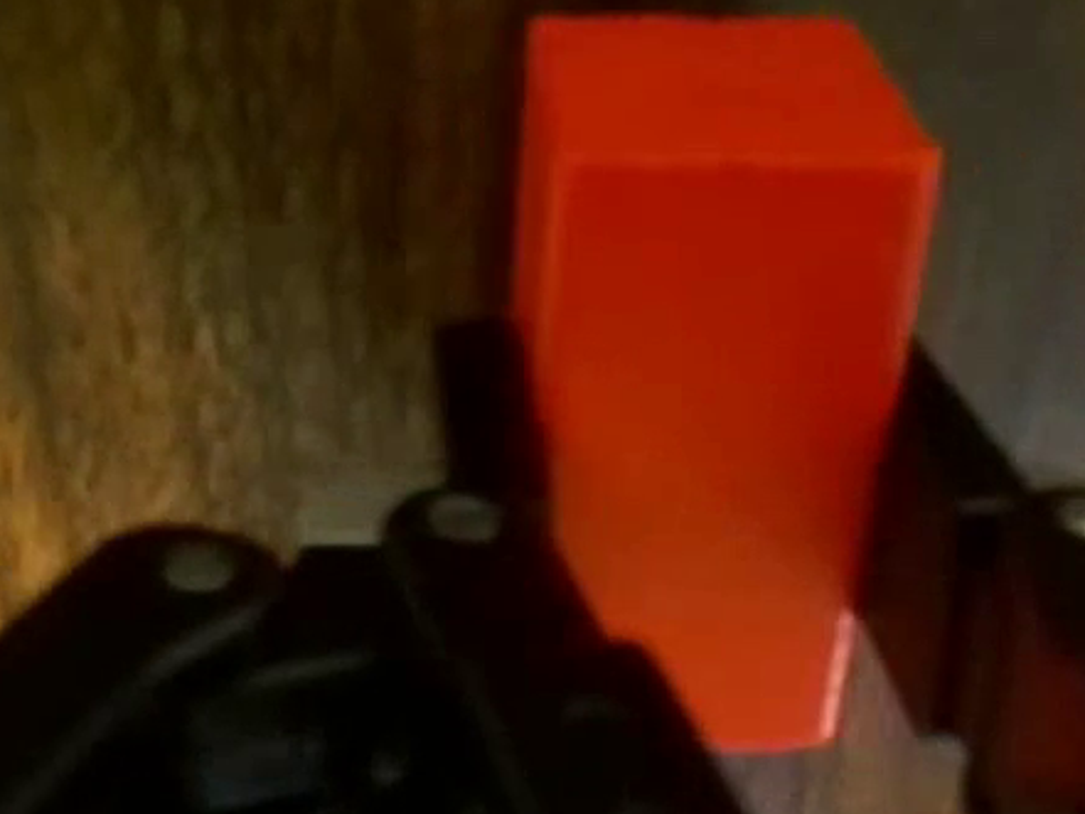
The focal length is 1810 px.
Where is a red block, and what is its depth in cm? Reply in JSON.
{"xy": [727, 281], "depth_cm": 14.0}
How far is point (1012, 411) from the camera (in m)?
0.198
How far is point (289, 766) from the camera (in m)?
0.118
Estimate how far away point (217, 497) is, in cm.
18.6
